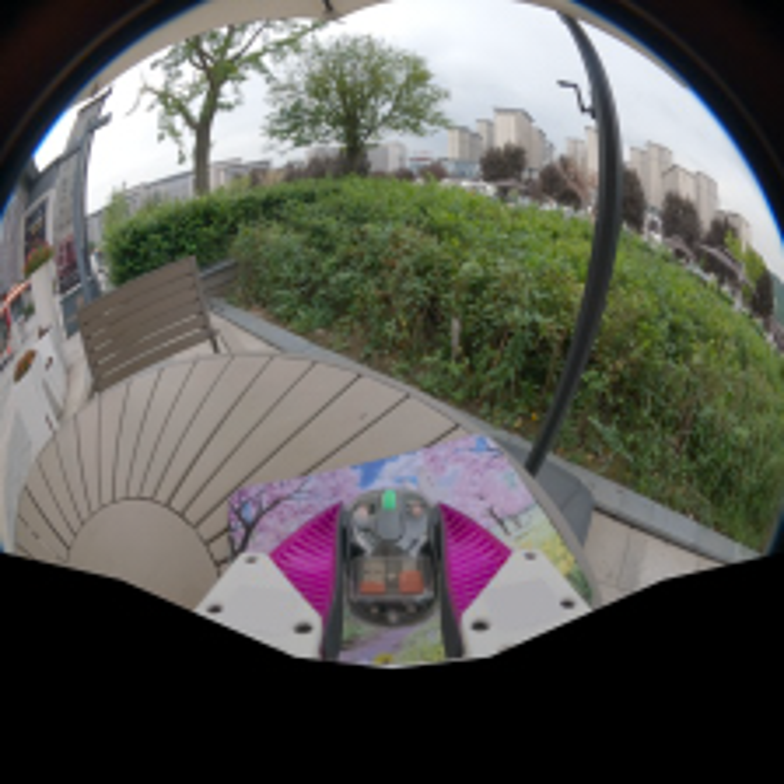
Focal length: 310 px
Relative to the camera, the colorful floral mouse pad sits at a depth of 27.2 cm.
